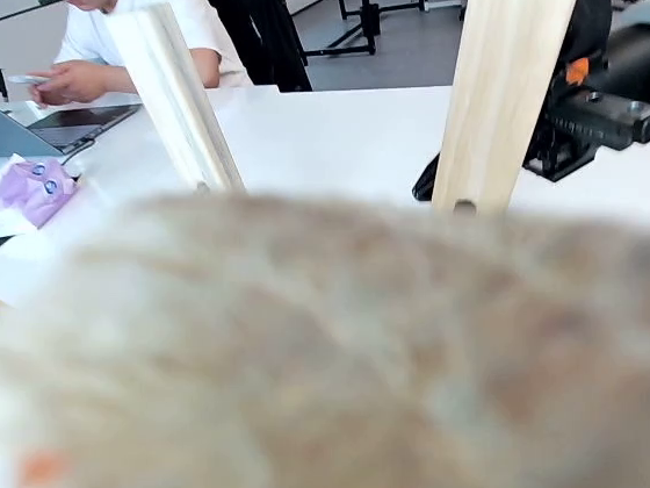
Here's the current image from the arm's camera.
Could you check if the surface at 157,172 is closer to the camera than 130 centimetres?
yes
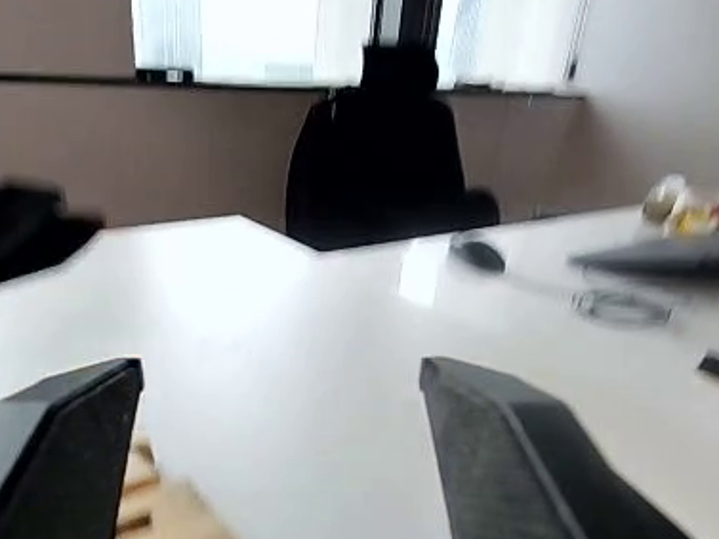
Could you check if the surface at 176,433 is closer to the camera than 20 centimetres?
no
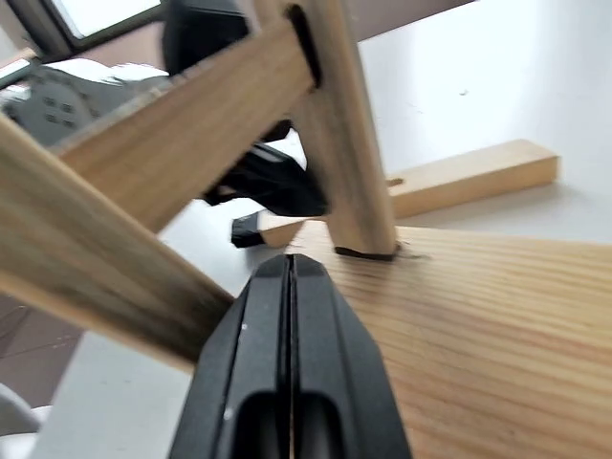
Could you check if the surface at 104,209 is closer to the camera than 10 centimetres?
yes
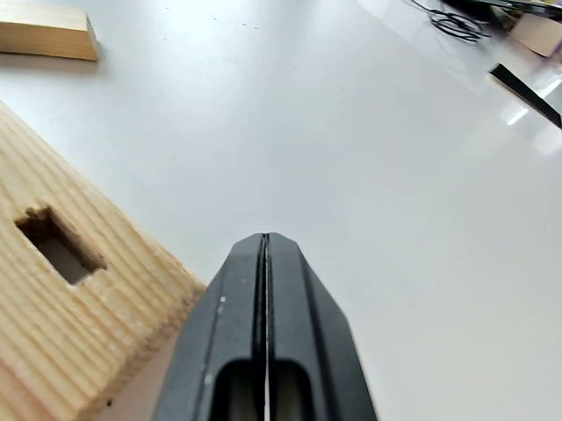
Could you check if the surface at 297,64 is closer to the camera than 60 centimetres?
yes
